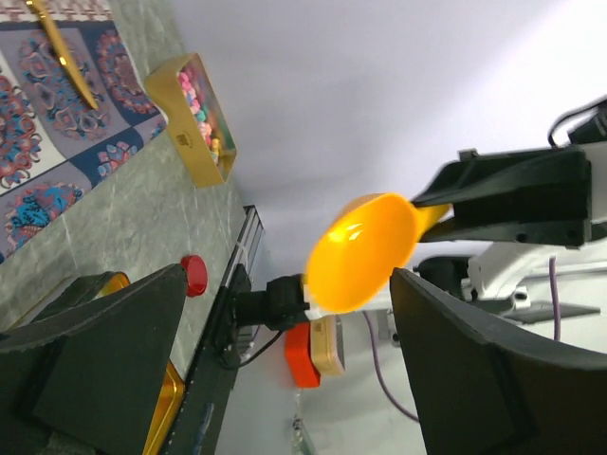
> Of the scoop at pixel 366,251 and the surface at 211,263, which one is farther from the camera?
the surface at 211,263
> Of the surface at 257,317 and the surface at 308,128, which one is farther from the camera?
the surface at 308,128
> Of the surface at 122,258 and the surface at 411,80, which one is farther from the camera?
the surface at 411,80
